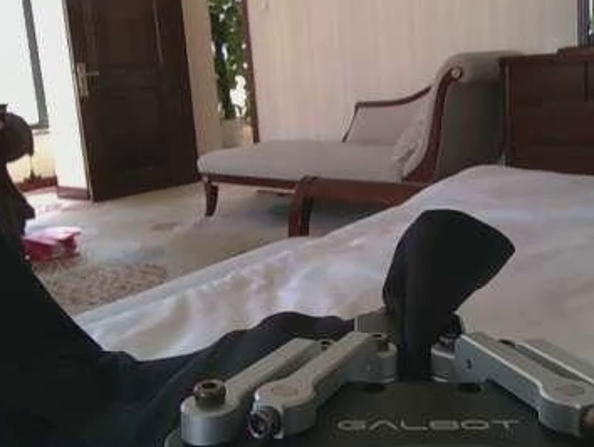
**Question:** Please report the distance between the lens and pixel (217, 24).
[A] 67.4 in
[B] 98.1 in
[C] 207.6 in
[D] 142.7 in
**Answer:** C

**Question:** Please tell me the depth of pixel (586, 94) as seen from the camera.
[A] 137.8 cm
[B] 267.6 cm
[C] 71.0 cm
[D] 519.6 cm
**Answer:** B

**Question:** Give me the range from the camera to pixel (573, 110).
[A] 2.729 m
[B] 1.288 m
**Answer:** A

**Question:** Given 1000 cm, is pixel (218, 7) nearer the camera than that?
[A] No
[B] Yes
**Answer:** B

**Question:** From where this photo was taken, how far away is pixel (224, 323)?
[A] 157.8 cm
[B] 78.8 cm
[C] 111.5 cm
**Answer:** B

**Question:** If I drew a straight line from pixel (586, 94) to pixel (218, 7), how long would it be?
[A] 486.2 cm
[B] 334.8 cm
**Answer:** B

